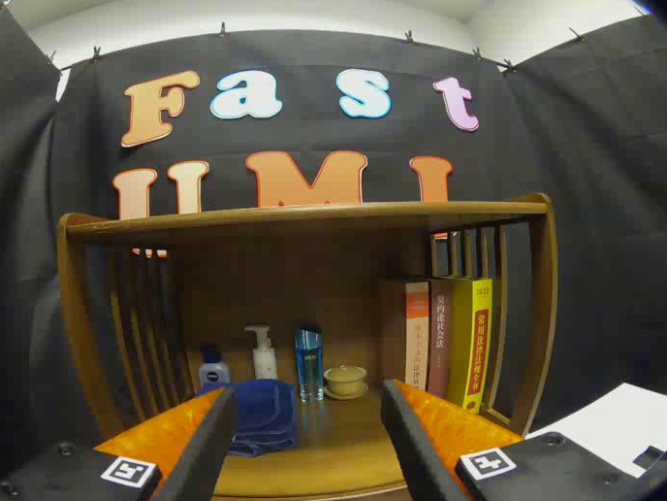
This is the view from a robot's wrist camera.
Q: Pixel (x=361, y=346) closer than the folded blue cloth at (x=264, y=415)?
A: Nope.
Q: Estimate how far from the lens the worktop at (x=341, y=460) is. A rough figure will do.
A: 37 centimeters.
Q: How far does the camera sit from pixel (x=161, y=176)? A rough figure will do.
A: 78 centimeters.
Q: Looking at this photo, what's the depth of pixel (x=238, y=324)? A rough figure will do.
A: 62 centimeters.
